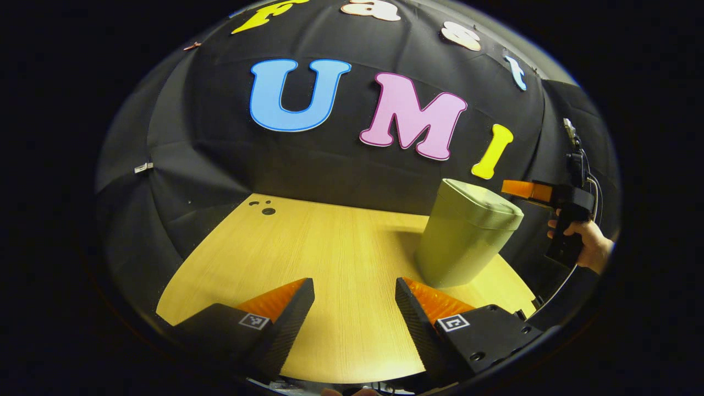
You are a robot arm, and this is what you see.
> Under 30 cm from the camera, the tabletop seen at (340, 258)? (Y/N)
N.
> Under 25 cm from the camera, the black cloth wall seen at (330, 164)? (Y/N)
N.
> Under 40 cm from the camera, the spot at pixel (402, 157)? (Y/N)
N.
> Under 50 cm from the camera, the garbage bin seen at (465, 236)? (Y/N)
Y.
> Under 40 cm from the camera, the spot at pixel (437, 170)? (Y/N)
N.
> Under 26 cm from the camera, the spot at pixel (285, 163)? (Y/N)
N.
